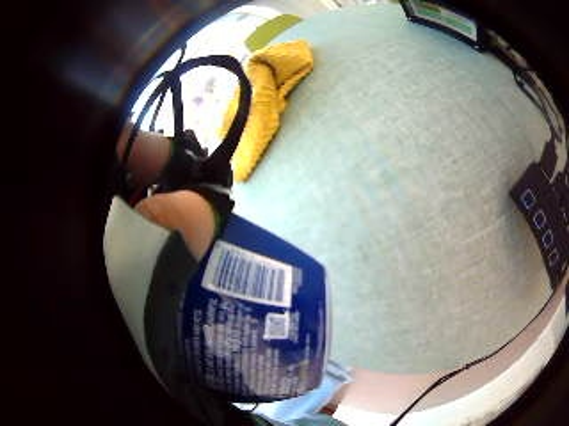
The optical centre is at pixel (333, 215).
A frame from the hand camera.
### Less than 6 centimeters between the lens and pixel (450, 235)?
No

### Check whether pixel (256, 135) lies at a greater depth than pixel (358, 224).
Yes

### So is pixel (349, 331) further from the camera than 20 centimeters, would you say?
No

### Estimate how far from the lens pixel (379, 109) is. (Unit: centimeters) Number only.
10.4

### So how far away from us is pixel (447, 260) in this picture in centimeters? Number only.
8.9

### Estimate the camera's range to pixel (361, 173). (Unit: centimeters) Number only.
12.0

